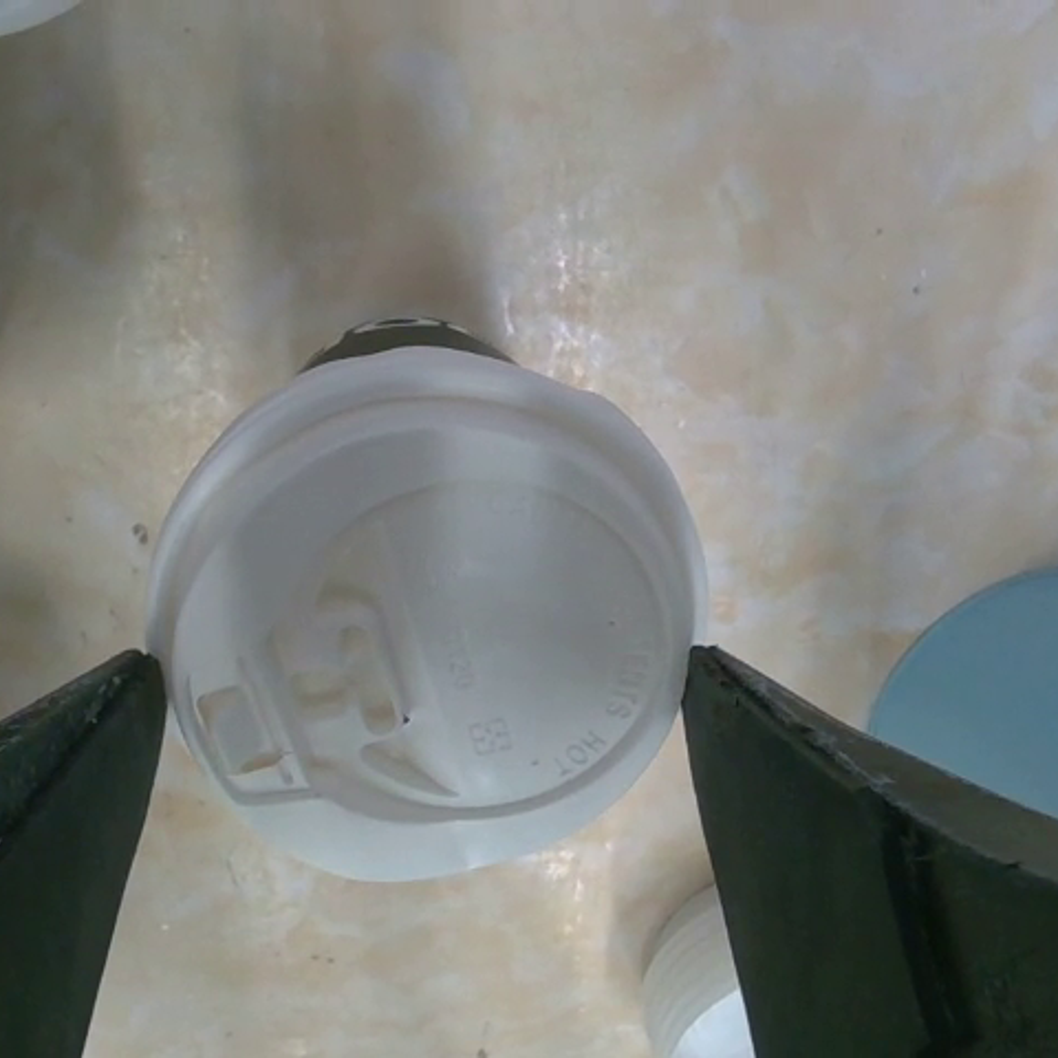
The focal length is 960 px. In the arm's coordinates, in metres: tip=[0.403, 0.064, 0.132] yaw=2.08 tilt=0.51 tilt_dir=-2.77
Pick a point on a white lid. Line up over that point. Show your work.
White lid: at (430, 574)
Where the gripper would land: (423, 666)
Error right in the image ≈ 0.000 m
Error up in the image ≈ 0.018 m
Image right, in the arm's axes = (cos(yaw), sin(yaw)) = (cos(2.08), sin(2.08)) = (-0.487, 0.873)
Image up, in the arm's axes = (-sin(yaw), cos(yaw)) = (-0.873, -0.487)
Move = error right · image right + error up · image up = 0.000 · (-0.487, 0.873) + 0.018 · (-0.873, -0.487) = (-0.016, -0.009) m
Target = tip + move = (0.403, 0.064) + (-0.016, -0.009) = (0.387, 0.055) m
Length of the move = √((-0.016)² + (-0.009)²) = 0.018 m
Already lined up (within 0.02 m)? 0.018 < 0.02, so yes
